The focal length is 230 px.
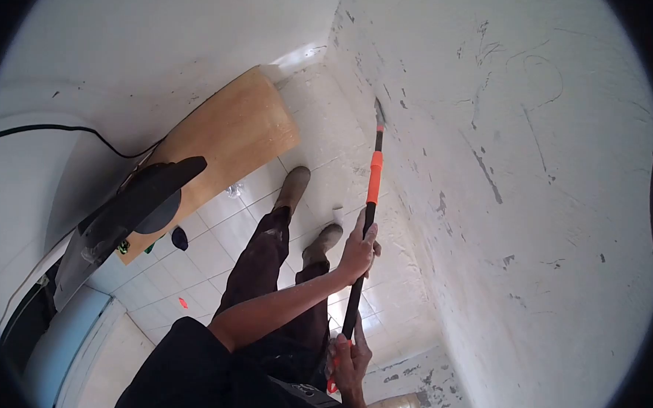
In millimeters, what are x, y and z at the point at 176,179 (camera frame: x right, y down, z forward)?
(-400, -67, 512)

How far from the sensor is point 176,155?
67.3cm

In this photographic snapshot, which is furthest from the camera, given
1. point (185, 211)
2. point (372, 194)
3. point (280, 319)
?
point (185, 211)

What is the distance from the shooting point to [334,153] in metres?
1.12

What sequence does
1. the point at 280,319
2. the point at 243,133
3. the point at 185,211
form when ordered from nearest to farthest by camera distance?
the point at 280,319 < the point at 243,133 < the point at 185,211

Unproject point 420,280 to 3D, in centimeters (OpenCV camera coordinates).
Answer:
(67.9, 54.8, 147.9)

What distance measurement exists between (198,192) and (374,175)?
2.073 feet

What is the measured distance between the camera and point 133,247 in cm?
79.0

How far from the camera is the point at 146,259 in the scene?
1.29m

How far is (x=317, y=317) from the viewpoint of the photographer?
0.65 metres

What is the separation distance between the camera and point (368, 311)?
5.093 feet

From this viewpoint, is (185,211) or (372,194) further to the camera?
(185,211)

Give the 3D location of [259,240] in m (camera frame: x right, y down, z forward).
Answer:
(-0.216, 0.117, 0.703)

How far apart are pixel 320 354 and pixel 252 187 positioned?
0.90m

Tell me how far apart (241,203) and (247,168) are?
487 millimetres

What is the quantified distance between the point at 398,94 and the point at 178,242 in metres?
1.49

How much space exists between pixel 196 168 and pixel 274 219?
374 mm

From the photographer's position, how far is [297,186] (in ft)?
3.69

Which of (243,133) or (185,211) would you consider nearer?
(243,133)

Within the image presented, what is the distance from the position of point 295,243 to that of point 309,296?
928 millimetres

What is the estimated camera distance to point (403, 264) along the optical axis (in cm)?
142.3

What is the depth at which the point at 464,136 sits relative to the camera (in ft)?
0.91
